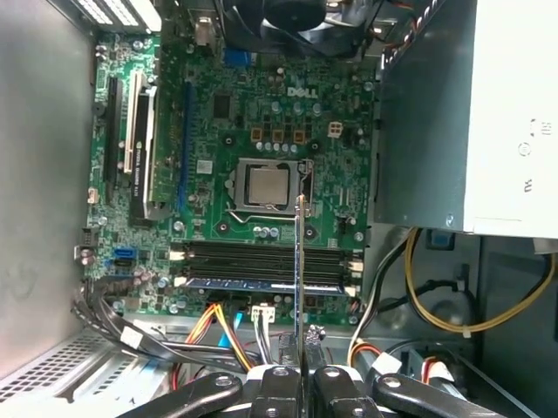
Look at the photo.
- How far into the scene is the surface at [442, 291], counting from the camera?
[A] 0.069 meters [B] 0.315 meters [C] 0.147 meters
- B
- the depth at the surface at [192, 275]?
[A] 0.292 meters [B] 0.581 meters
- A
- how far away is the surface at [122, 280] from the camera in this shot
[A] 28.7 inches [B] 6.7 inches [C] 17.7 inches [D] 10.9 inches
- D
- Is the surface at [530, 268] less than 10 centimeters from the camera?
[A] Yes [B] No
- B
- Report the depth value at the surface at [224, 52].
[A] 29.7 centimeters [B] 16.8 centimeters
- A
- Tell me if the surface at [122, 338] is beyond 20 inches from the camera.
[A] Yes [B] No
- B
